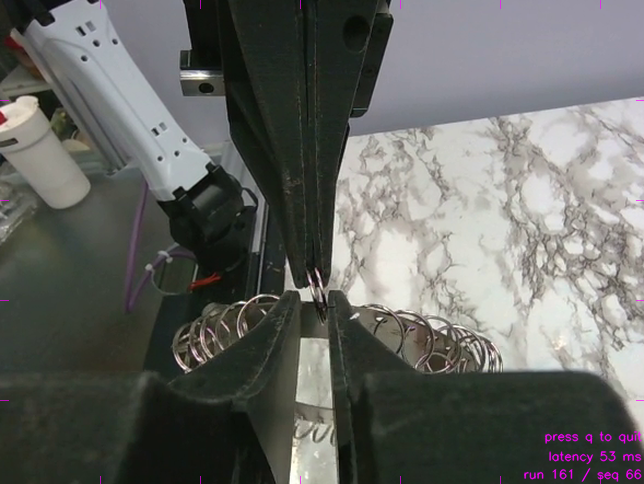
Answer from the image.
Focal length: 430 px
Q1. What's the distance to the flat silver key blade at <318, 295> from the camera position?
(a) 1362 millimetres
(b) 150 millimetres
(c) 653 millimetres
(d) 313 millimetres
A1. (b)

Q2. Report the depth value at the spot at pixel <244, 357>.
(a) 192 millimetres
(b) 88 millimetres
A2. (b)

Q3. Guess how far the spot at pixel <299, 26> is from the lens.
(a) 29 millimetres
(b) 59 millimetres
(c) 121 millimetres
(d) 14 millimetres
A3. (c)

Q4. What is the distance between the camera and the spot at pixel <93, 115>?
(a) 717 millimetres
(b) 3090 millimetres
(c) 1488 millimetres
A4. (a)

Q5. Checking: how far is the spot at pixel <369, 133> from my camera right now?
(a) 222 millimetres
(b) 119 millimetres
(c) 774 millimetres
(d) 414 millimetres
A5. (c)

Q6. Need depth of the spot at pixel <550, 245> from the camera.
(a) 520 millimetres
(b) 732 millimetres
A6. (a)

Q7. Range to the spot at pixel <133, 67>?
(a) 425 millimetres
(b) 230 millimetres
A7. (a)

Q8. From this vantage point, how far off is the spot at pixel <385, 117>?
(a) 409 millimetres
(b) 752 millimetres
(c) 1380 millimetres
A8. (b)

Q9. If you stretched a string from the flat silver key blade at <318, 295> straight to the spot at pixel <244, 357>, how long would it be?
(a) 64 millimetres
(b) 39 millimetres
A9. (a)

